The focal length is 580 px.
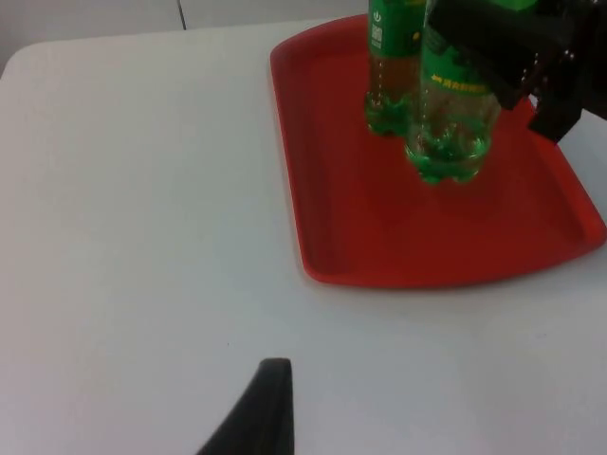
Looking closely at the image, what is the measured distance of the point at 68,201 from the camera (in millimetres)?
545

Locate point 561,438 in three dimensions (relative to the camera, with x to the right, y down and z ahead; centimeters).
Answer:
(16.9, 13.3, 39.0)

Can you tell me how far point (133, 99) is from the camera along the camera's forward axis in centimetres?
64.2

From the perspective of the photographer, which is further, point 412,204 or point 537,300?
point 412,204

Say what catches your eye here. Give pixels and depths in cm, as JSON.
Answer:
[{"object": "bottle", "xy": [450, 133], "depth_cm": 42.3}]

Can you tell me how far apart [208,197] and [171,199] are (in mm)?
34

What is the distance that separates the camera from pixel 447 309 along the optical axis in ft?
1.501

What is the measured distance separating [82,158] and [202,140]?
0.119m

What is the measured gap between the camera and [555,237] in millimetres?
496

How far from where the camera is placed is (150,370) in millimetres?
431

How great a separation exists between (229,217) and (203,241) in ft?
0.113

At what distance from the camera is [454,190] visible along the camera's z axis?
536mm

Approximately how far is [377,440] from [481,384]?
0.283ft

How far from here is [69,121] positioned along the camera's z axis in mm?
620

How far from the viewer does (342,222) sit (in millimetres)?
515

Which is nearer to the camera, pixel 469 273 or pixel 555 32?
pixel 555 32

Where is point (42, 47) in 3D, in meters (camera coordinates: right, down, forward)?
(-0.321, -0.231, 0.712)

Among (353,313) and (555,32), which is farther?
(353,313)
